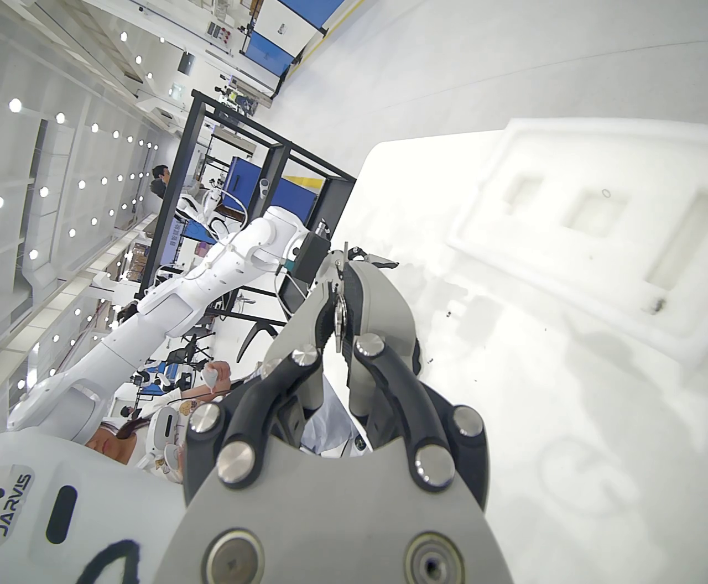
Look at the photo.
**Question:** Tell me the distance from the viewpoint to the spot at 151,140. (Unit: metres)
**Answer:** about 5.35 metres

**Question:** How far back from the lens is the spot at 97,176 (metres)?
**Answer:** about 4.75 metres

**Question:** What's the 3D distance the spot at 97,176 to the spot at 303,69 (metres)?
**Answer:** about 4.35 metres

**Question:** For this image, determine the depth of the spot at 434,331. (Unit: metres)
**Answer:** about 0.45 metres

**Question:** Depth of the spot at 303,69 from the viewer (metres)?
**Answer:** about 4.26 metres

